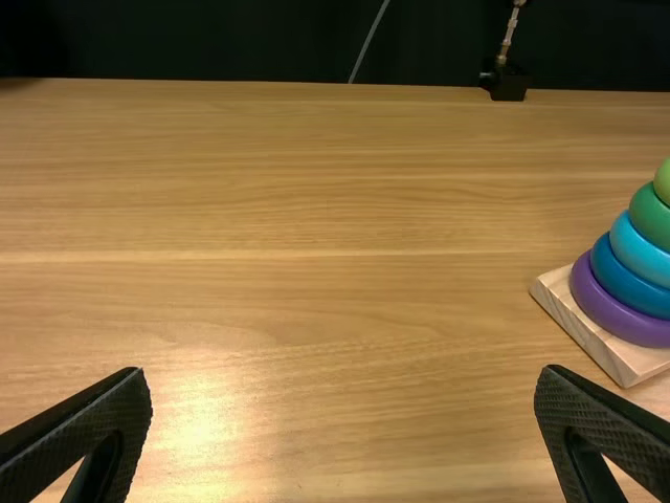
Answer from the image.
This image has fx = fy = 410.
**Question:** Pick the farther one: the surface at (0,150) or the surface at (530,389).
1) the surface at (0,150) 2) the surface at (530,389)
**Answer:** 1)

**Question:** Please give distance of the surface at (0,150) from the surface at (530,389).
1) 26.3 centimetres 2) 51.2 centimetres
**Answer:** 2)

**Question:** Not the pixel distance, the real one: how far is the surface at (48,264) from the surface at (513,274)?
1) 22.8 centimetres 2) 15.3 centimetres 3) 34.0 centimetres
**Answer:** 3)

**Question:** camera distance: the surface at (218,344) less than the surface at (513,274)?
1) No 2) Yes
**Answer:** 2)

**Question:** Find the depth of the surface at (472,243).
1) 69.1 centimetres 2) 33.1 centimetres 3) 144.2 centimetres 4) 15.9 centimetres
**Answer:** 2)

